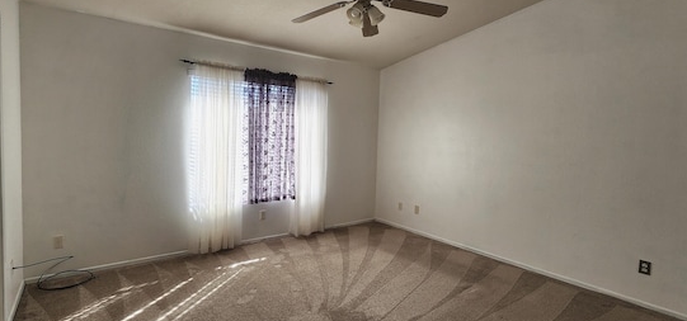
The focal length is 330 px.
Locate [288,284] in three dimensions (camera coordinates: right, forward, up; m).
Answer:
(-0.50, 2.99, -1.11)

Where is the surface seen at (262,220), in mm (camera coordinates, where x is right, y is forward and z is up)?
(-1013, 4093, -735)

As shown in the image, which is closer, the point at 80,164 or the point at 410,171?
the point at 80,164

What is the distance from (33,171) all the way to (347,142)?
11.2 ft

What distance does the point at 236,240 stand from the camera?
3825 millimetres

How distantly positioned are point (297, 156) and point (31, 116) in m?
2.58

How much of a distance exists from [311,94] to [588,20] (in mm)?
2925

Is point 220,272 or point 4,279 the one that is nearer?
point 4,279

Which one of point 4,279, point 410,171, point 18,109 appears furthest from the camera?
point 410,171

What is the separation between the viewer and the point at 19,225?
2.55 meters

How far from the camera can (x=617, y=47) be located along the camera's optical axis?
2964 millimetres

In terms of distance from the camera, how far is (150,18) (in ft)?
9.92

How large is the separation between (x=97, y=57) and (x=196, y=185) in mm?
1489

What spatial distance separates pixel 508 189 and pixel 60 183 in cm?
437

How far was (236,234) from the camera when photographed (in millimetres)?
3803

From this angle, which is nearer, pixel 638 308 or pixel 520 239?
pixel 638 308

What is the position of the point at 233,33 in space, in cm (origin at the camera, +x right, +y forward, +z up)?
(-119, 351, 137)

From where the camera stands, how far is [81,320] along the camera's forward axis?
2.29 metres

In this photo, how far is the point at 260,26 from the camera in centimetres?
337

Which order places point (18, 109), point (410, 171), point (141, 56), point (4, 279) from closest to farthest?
point (4, 279)
point (18, 109)
point (141, 56)
point (410, 171)

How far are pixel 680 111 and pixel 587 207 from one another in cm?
102

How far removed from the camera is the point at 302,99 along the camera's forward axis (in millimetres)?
4209

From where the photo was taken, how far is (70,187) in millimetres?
2870
